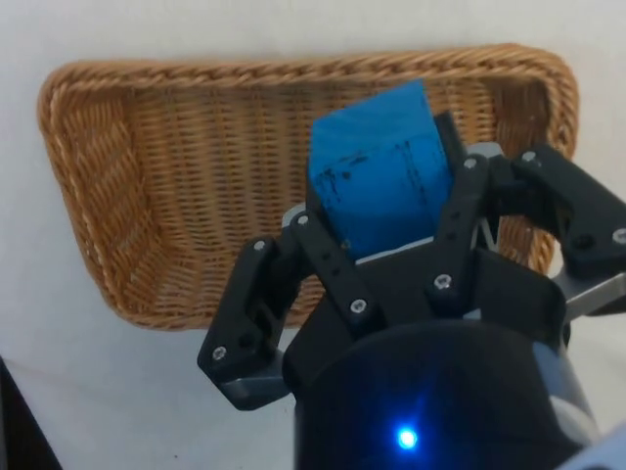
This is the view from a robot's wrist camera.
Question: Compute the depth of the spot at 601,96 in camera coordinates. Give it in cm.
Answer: I'd estimate 38 cm.

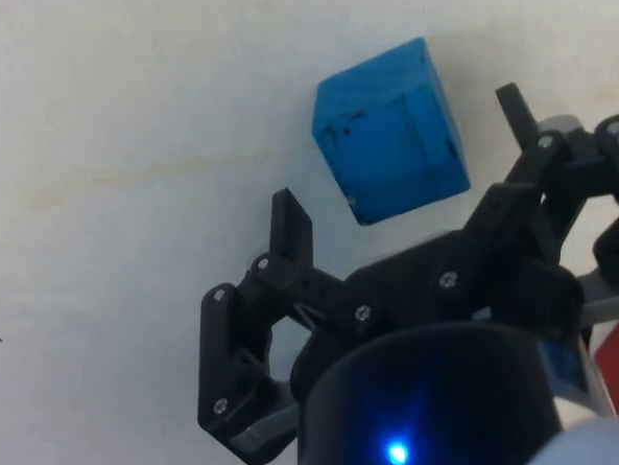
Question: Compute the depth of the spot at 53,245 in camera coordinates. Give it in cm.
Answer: I'd estimate 35 cm.

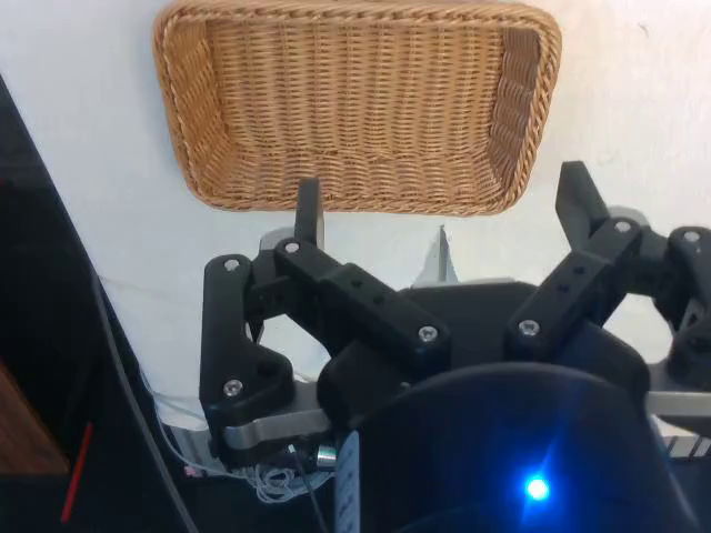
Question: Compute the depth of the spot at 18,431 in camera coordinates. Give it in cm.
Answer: I'd estimate 106 cm.

